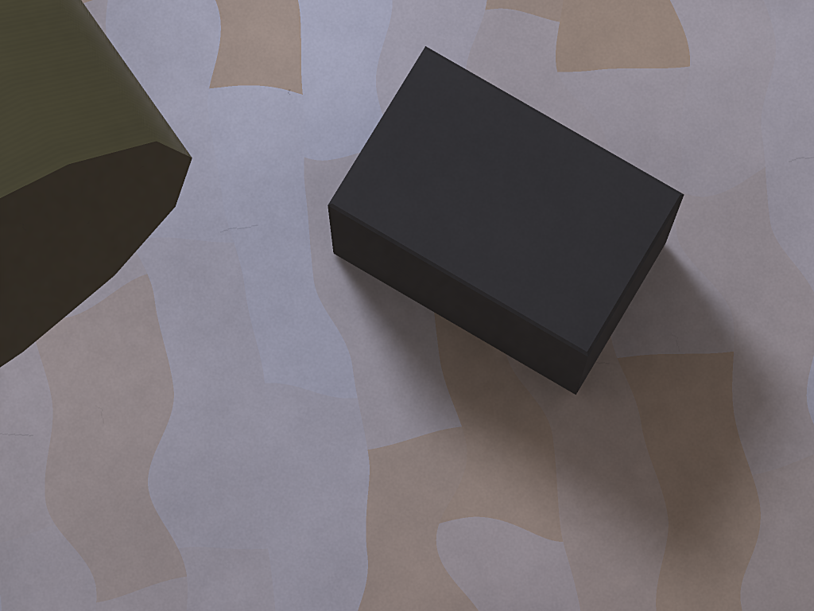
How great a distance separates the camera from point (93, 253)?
0.422m

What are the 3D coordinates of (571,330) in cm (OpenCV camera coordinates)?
(4.0, 0.6, 76.4)

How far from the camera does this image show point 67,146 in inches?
14.91

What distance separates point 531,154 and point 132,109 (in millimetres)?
386

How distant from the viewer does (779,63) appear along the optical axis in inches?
33.00

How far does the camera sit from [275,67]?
83.8 centimetres

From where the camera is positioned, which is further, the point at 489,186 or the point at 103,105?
the point at 489,186

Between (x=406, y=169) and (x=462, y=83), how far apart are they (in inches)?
1.02

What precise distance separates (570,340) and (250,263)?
10.6 centimetres

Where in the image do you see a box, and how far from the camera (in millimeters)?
[501,219], 770 millimeters

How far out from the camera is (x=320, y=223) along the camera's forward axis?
830 millimetres

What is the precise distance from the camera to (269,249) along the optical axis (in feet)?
2.718

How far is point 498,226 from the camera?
30.29 inches

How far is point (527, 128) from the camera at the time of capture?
0.774 meters

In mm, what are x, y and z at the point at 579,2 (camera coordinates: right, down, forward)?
(47, -82, 841)

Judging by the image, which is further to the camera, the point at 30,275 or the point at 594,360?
the point at 594,360

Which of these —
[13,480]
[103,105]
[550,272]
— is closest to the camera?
[103,105]

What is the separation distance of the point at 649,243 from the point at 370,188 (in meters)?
0.070
